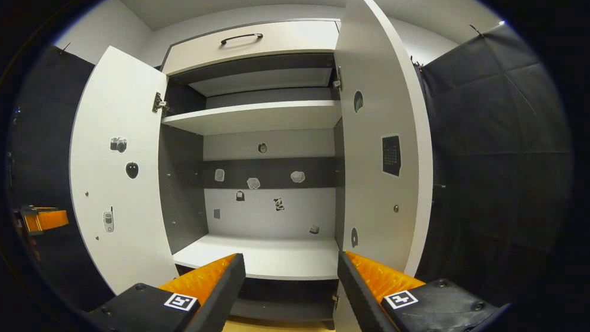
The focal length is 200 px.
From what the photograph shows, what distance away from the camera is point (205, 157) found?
0.319 m

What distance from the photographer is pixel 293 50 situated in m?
0.179

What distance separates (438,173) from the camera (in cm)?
44.5

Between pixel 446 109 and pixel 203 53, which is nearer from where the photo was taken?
pixel 203 53

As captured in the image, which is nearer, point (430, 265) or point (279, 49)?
point (279, 49)

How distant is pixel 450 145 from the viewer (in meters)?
0.391

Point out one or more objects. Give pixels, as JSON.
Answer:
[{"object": "shoe cabinet", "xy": [264, 129]}]

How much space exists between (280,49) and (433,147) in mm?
534

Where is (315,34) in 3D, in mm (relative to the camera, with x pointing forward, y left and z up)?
(178, -26, 179)

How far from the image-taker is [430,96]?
1.528ft

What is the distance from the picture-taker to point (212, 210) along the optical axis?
31.8 centimetres

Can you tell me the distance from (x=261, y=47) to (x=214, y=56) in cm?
6.1

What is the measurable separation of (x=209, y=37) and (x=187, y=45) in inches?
1.44

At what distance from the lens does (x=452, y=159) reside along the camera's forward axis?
0.386m

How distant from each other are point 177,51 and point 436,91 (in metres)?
0.659

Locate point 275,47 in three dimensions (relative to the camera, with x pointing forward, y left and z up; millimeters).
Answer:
(179, 21, 154)

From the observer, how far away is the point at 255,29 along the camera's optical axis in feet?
0.596
